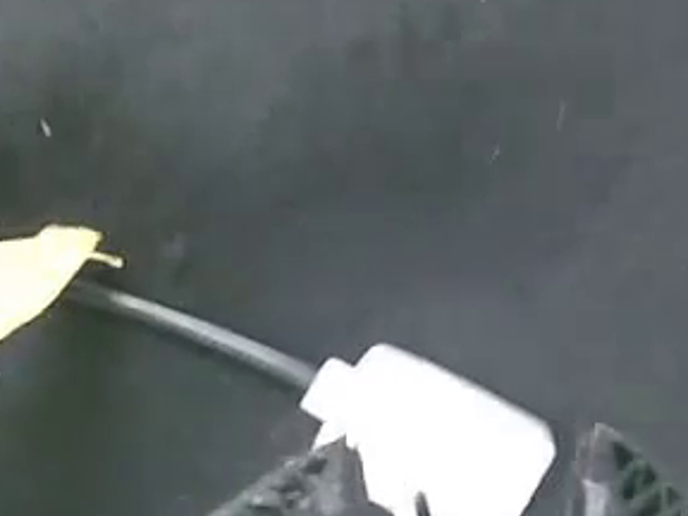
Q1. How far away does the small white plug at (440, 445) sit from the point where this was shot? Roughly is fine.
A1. 26 centimetres

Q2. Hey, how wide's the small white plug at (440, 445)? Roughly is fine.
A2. 4 centimetres

